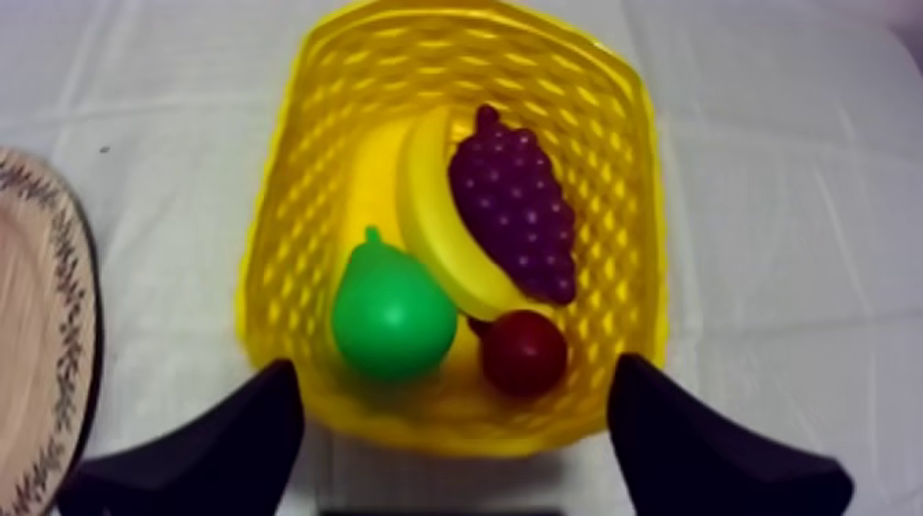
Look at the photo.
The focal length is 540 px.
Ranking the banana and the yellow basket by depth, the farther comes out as the banana.
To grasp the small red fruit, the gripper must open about 4.3 centimetres.
